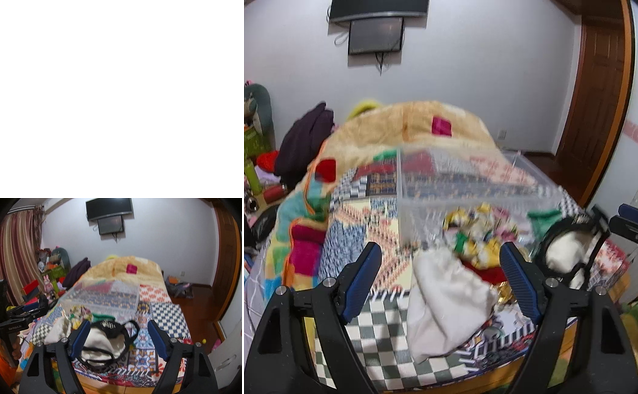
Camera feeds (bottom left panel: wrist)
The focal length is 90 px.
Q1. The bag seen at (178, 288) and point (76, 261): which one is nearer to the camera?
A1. the bag seen at (178, 288)

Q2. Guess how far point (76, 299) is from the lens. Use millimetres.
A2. around 365 millimetres

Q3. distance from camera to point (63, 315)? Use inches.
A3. around 12.5 inches

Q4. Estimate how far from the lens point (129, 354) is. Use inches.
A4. around 7.6 inches

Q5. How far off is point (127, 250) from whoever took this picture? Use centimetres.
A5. around 136.8 centimetres

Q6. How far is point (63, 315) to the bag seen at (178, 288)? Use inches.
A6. around 54.2 inches

